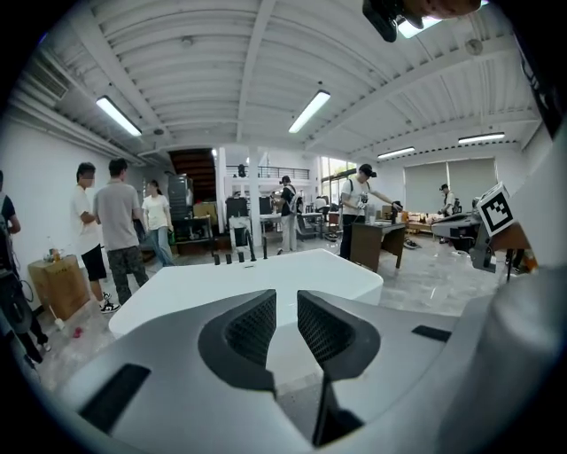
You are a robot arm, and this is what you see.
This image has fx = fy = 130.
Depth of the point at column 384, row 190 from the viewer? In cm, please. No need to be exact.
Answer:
445 centimetres.
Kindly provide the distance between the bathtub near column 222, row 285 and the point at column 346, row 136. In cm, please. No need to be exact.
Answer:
They're about 391 centimetres apart.
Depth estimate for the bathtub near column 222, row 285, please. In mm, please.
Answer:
724 millimetres.
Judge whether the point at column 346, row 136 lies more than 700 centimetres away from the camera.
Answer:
no
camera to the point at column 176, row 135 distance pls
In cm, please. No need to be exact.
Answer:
Somewhere near 215 centimetres.
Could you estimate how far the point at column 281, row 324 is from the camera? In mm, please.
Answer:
Maybe 439 millimetres.
